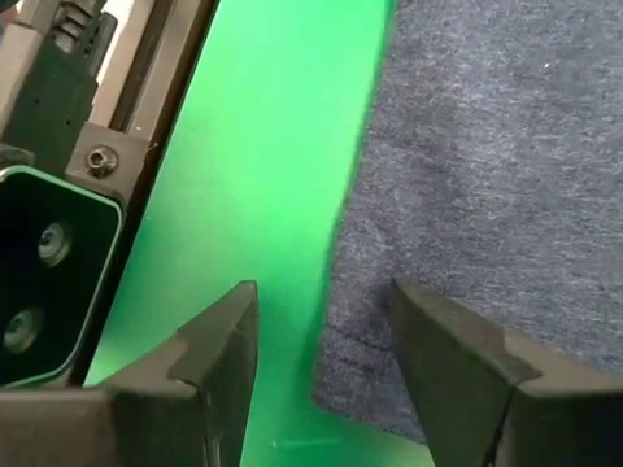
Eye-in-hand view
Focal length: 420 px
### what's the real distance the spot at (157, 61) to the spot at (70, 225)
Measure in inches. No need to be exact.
About 2 inches, straight-line.

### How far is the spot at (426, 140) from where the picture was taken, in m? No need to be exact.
It's 0.12 metres away.

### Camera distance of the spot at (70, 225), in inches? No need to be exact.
Roughly 3 inches from the viewpoint.

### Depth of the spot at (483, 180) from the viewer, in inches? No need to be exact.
That's 5 inches.

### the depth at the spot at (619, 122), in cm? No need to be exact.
About 12 centimetres.

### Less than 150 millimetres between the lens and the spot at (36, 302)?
Yes.

